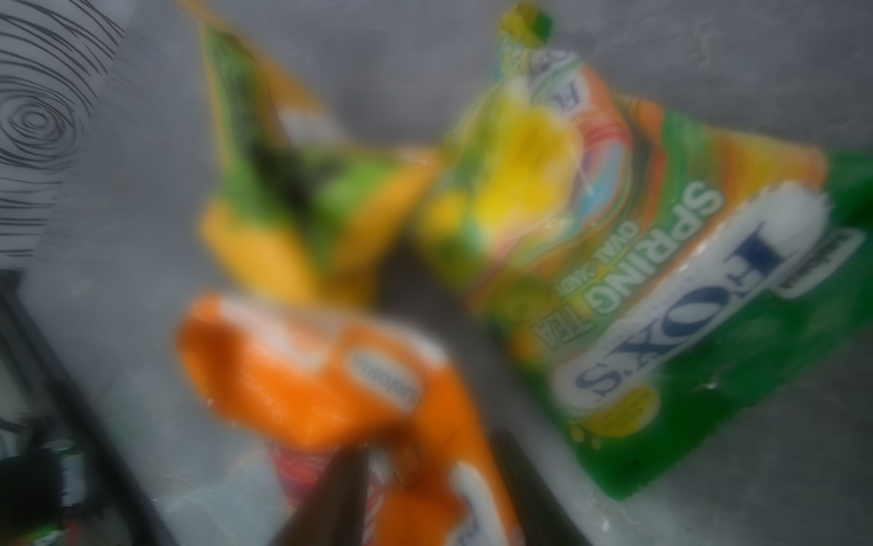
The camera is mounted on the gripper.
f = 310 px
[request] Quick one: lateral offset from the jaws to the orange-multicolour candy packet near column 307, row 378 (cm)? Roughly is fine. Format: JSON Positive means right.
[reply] {"right_cm": -3}
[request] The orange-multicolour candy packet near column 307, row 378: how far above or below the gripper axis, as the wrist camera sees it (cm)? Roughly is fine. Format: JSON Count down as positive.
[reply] {"down_cm": -3}
